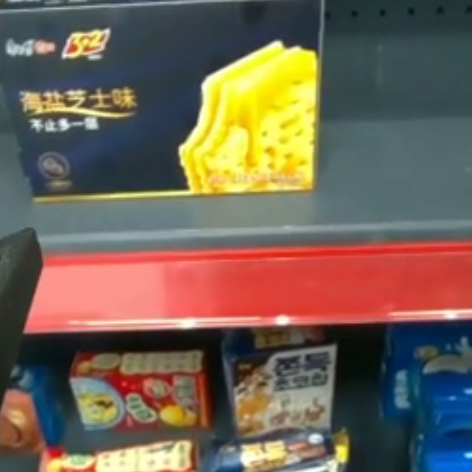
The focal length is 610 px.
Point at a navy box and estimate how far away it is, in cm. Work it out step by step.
Position in the image: (170, 87)
Opposite edges: (4, 99), (318, 82)
Size in the image = sqrt((318 - 4)**2 + (99 - 82)**2) = 314 px
Real size ~ 16.7 cm
Distance from the camera = focal length * real size / size in the image = 610 * 16.7 / 314 = 32.4 cm
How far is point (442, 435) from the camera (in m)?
0.568
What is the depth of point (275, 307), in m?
0.329
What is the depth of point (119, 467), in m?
0.610
